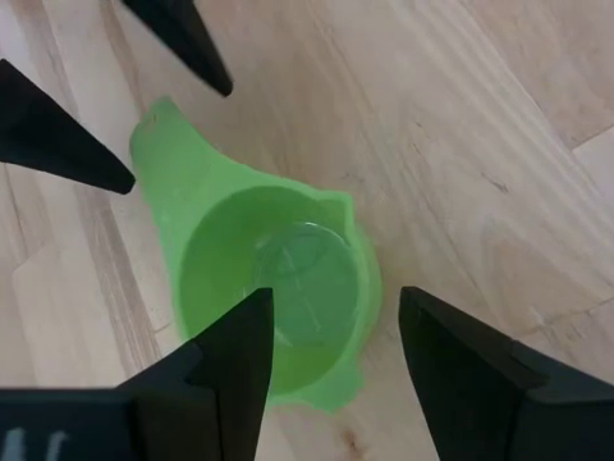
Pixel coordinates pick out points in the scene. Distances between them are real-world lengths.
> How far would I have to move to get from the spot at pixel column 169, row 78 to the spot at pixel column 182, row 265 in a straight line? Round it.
About 4 inches.
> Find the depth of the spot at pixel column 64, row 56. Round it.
About 9 inches.
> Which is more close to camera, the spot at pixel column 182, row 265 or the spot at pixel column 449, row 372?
The spot at pixel column 449, row 372.
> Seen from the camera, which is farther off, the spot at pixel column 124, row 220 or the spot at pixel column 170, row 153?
The spot at pixel column 124, row 220.
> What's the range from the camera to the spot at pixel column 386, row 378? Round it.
About 6 inches.
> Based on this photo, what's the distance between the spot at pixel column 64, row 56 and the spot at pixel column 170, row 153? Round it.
About 6 inches.
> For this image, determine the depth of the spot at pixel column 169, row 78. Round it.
About 8 inches.
